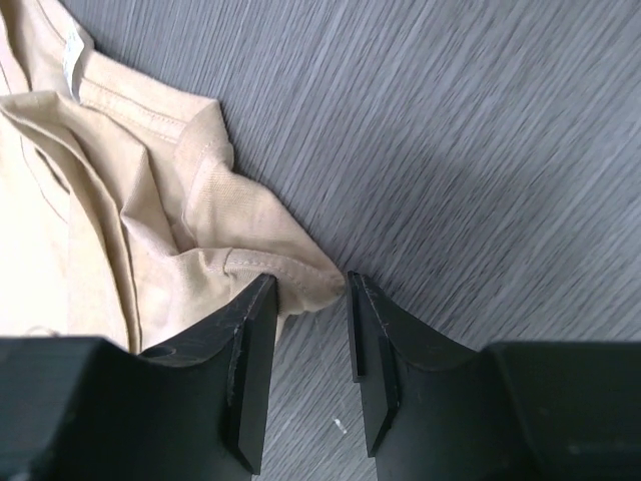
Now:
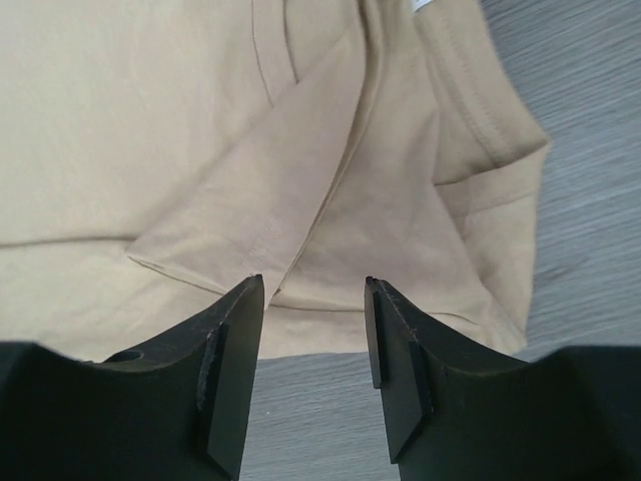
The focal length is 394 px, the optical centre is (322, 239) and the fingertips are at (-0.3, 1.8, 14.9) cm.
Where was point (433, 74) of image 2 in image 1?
[124, 128]
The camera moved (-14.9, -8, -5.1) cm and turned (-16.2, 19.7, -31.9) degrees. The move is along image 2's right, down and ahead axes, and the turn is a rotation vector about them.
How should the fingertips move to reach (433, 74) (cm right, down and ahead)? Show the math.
Match in image 1: (124, 128)
Lens distortion: small
Corrected for the turn = (124, 128) rotated by (16.2, -19.7, 31.9) degrees = (35, -246)
Disparity in x = 35 - 433 = -398 px
Pixels from centre = 35 - 322 = -287 px
Depth = (focal length × move right - pixels from centre × move ahead) / disparity = (394 × (-14.9) - (-287) × (-5.1)) / (-398) = (-5870.6 - 1463.7) / (-398) = -7334.3 / (-398) = 18.4 cm
Right of the camera = (x - centre x) × depth / focal length = (433 - 322) × 18.4 / 394 = 5.2 cm
Down from the camera = (y - centre y) × depth / focal length = (74 - 239) × 18.4 / 394 = -7.7 cm
From the fingertips = (right, down, depth) - fingertips = (5.2, -7.7, 18.4) - (-0.3, 1.8, 14.9) = (5.5, -9.5, 3.5) cm
If I closed now, would that point be between the fingertips? no
